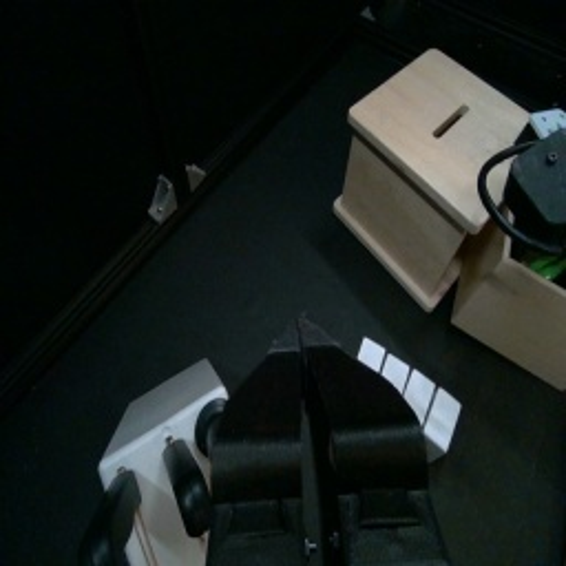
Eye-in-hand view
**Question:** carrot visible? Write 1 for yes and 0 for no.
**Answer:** 0

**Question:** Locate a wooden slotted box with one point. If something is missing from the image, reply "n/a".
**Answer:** 441,166

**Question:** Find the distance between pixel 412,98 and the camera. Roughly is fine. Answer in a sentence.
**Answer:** I'd say 342 mm.

